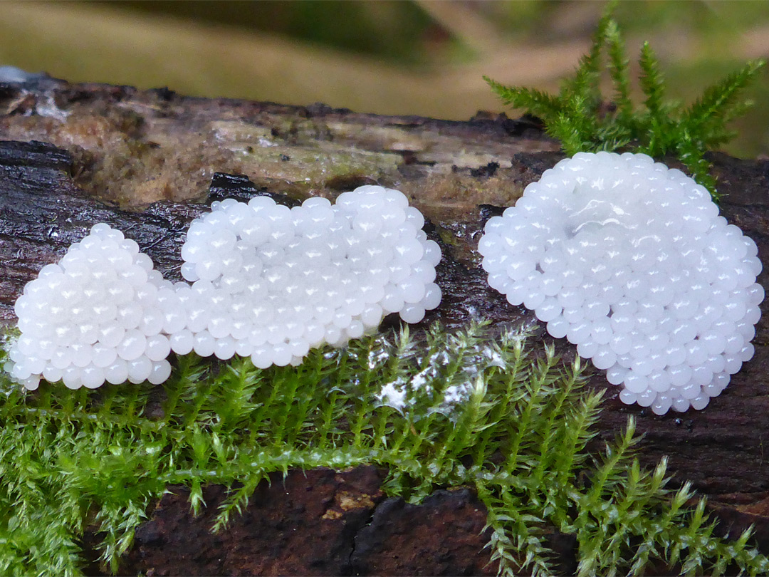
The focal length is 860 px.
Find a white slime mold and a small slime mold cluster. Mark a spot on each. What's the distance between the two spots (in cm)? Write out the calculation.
White slime mold: at (633, 275), depth ≈ 3.2 cm
Small slime mold cluster: at (230, 290), depth ≈ 3.2 cm
Offset across the image ≈ 1.5 cm
Depth offset = 3.2 - 3.2 = 0.0 cm
Distance = √(offset across the image² + depth offset²) = √(1.5² + 0.0²) = 1.5 cm
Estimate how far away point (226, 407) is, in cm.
3.2
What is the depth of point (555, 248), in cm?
3.3
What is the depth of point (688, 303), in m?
0.032
